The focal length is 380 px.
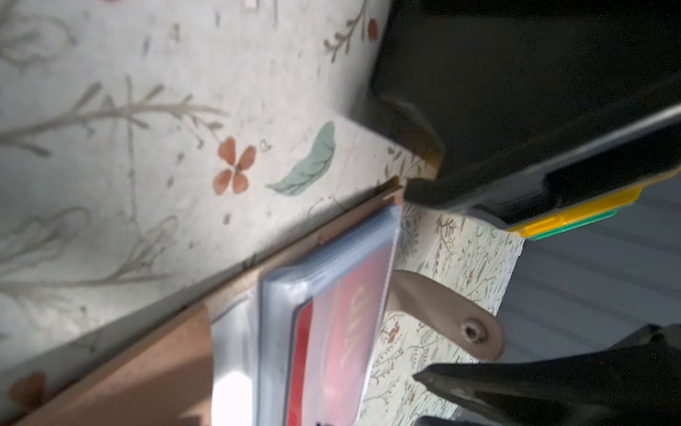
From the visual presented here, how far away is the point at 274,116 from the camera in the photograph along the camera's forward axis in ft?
0.28

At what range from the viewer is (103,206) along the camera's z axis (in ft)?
0.18

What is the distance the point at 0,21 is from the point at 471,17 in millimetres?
98

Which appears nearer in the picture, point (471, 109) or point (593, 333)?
point (471, 109)

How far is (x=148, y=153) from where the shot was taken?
0.06 meters

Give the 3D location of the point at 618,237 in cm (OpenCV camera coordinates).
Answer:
(41.8, 3.8, 70.2)

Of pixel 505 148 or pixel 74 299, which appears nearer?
pixel 74 299

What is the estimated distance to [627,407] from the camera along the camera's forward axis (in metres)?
0.14

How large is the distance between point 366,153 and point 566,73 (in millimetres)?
54

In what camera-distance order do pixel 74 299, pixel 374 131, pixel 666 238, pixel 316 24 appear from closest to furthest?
pixel 74 299 → pixel 316 24 → pixel 374 131 → pixel 666 238

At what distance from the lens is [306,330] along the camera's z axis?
10.2 cm

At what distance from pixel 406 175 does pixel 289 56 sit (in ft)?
0.30

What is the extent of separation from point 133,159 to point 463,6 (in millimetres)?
87

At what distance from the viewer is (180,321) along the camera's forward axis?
0.241 ft

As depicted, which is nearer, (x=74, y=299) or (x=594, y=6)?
(x=74, y=299)

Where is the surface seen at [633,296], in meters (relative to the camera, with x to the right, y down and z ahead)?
(0.434, 0.123, 0.691)

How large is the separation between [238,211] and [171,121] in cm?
2.6

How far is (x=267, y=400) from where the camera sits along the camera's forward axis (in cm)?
10.4

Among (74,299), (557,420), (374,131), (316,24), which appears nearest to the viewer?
(74,299)

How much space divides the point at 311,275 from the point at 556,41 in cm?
7.1

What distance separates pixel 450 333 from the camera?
0.569ft

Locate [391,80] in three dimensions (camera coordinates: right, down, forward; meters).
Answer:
(0.013, -0.034, 0.113)

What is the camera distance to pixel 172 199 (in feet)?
0.22
